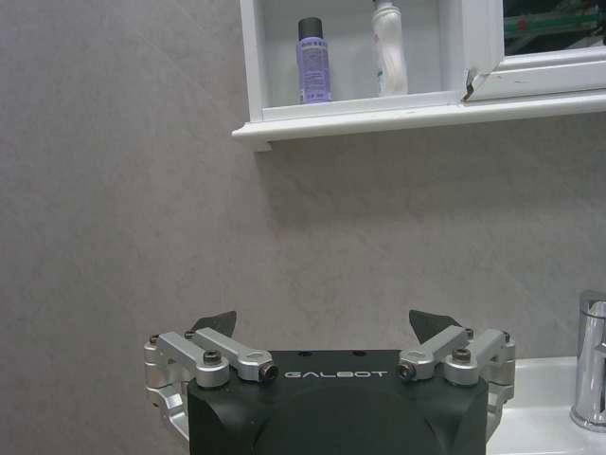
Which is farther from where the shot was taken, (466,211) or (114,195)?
(114,195)

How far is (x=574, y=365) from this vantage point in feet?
1.892

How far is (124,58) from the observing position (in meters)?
0.614

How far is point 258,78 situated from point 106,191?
1.106 feet

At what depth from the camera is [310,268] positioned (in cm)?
61.5

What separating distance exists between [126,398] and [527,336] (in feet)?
2.271

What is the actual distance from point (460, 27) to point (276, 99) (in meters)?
0.275

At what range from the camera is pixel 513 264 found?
0.588 m

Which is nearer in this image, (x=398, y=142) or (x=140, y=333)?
(x=398, y=142)

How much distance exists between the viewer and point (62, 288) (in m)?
0.655

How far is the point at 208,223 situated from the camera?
2.049 feet

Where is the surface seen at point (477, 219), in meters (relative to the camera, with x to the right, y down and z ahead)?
(0.271, -0.020, 0.585)

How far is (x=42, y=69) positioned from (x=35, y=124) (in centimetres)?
9.2

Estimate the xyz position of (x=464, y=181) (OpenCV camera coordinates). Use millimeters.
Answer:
(249, -79, 581)

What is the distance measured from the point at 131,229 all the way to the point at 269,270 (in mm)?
248

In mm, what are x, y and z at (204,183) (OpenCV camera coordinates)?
(-167, -81, 620)

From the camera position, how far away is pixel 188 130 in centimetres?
61.5

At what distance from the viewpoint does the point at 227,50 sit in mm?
599

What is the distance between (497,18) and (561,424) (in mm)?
563

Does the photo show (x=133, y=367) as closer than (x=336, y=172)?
No

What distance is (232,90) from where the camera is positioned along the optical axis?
603 mm
